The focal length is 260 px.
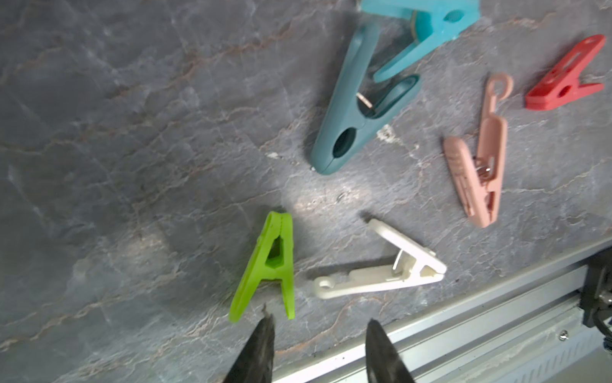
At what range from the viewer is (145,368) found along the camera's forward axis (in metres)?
0.116

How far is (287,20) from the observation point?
96 mm

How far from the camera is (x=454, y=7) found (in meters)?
0.102

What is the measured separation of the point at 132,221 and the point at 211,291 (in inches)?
1.67

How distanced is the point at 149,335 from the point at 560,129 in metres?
0.261

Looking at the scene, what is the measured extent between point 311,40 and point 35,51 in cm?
8.7

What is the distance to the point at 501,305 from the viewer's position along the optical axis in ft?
0.633

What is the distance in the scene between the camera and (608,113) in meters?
0.177

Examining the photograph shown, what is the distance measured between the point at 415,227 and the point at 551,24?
13.3cm

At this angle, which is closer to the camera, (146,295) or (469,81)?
(146,295)

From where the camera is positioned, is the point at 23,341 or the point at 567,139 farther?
the point at 567,139

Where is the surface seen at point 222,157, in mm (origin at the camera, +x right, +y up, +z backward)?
(-33, 13, -102)

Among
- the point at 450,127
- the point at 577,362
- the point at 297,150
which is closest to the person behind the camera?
the point at 297,150

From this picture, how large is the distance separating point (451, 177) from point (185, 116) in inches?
5.45

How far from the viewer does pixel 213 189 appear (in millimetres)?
104

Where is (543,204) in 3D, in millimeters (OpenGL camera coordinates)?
(173, -9, -180)

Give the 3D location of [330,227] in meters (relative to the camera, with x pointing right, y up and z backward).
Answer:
(0.012, -0.016, -0.127)

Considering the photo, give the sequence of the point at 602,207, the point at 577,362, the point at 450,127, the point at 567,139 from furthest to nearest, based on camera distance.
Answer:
the point at 577,362 > the point at 602,207 > the point at 567,139 > the point at 450,127

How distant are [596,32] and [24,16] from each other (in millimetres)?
278

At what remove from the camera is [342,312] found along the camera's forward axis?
0.145m

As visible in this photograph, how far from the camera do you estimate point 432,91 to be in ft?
0.409

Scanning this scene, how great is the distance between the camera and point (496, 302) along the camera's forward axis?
0.191m

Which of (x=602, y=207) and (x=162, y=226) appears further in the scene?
(x=602, y=207)
